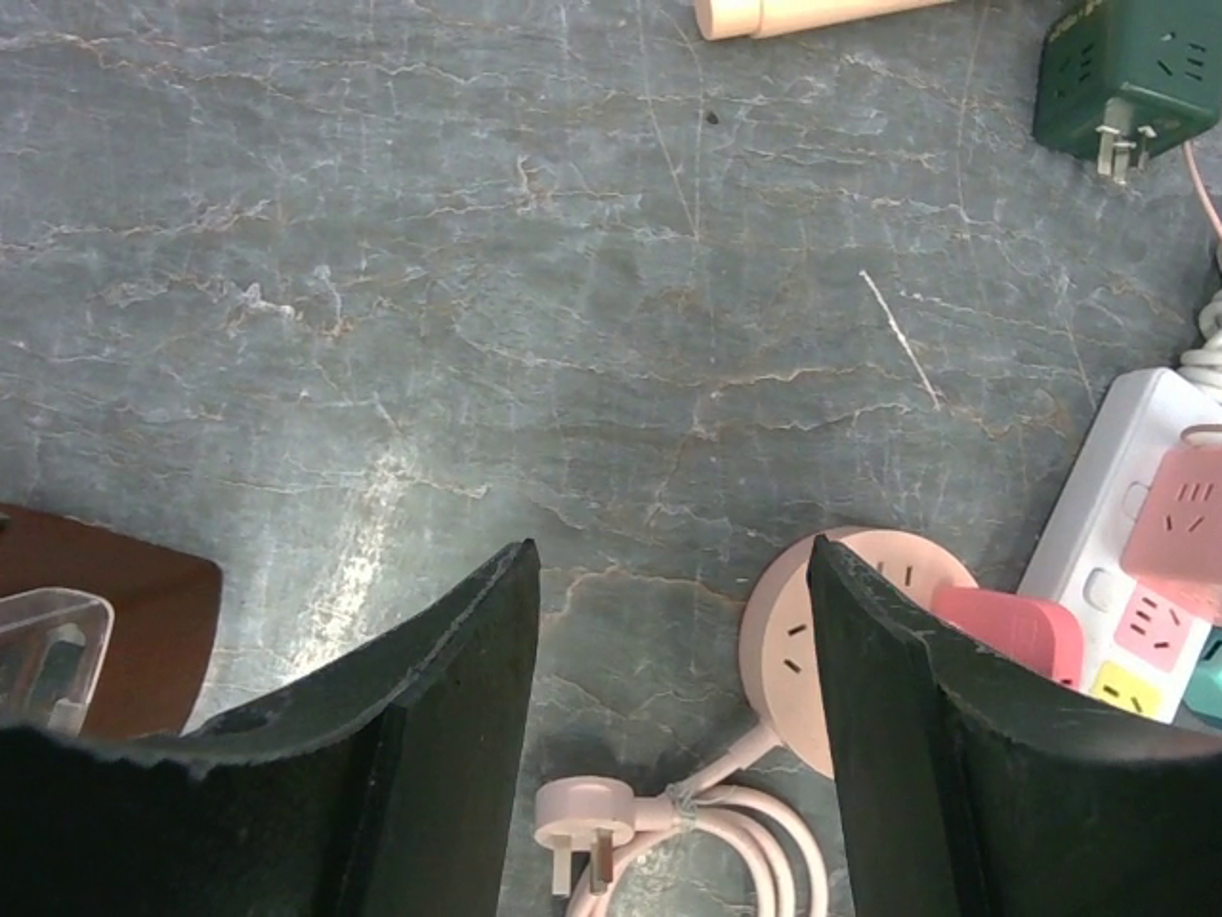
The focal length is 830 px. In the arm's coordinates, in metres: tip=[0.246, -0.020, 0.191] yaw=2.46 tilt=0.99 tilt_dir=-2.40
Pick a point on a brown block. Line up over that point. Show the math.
Brown block: at (56, 564)
Going straight down, the gripper lands at: (573, 548)
Offset right in the image ~ -0.158 m
Offset up in the image ~ -0.005 m
Image right, in the arm's axes = (cos(yaw), sin(yaw)) = (cos(2.46), sin(2.46)) = (-0.777, 0.630)
Image up, in the arm's axes = (-sin(yaw), cos(yaw)) = (-0.630, -0.777)
Move = offset right * image right + offset up * image up = -0.158 * (-0.777, 0.630) + (-0.005) * (-0.630, -0.777) = (0.126, -0.096) m
Target = tip + move = (0.246, -0.020) + (0.126, -0.096) = (0.372, -0.116) m
Length of the move = sqrt(0.126**2 + (-0.096)**2) = 0.158 m
Lined up to begin with (within 0.02 m)? 0.158 >= 0.02, so no
